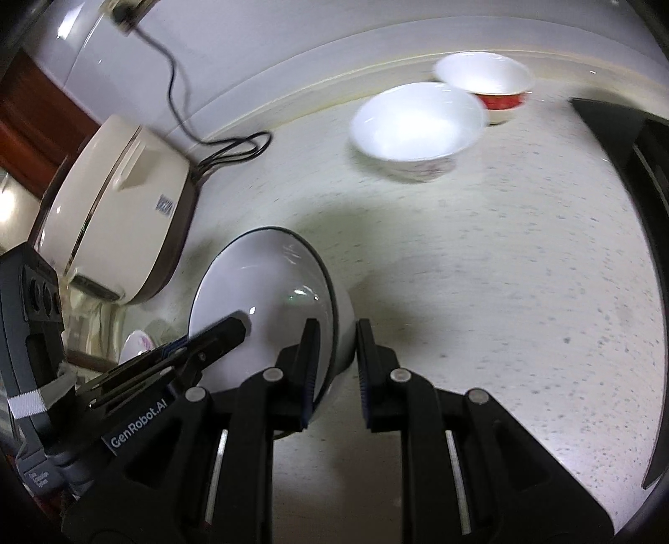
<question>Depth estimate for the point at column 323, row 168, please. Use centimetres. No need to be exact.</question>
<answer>I'd estimate 26 cm.</answer>
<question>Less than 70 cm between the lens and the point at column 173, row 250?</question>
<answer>yes</answer>
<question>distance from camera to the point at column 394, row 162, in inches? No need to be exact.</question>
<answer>Estimated at 6 in.</answer>
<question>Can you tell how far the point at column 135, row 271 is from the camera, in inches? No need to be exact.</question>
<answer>10 in or so.</answer>
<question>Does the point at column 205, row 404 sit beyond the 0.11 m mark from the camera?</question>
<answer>no</answer>
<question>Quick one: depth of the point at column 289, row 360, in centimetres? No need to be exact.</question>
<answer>It's roughly 9 cm from the lens.</answer>
